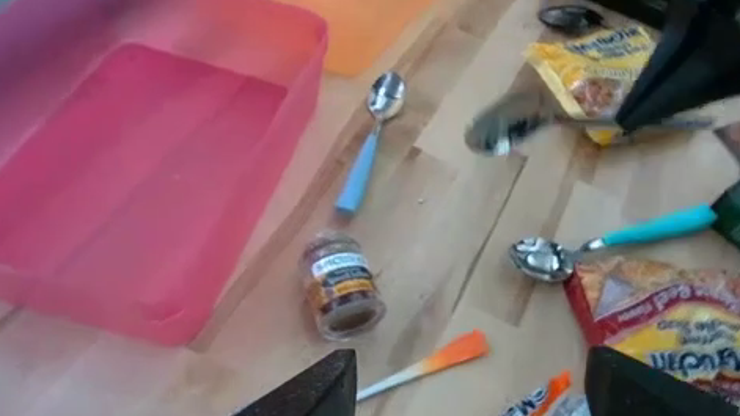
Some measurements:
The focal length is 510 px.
Question: Quick check: is the hand left or right of the light blue handle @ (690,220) in the frame?
A) right
B) left
Answer: B

Question: In which direction, left or right, would the pink bin @ (117,109) need to slide to be horizontally centred in this wrist-camera image?
A) left
B) right
Answer: B

Question: Along the camera's axes, how far is it from the packet @ (671,314) to the pink bin @ (117,109) in each of left/right, up/down and forward/back?
A) right: 383 mm; down: 149 mm; forward: 59 mm
B) right: 383 mm; up: 149 mm; forward: 59 mm
C) left: 383 mm; down: 149 mm; forward: 59 mm
D) left: 383 mm; up: 149 mm; forward: 59 mm
Answer: D

Question: Which way along the image's horizontal axis does the small spice jar need to go to meet the pink bin @ (117,109)? Choose left or right.
A) right
B) left
Answer: B

Question: With the pink bin @ (117,109) as the reference, is the small spice jar down or up on screen?
A) up
B) down
Answer: B

Question: Using the small spice jar as the anchor, which vertical direction in the image is the light blue handle? Choose up or down.
A) down
B) up
Answer: B

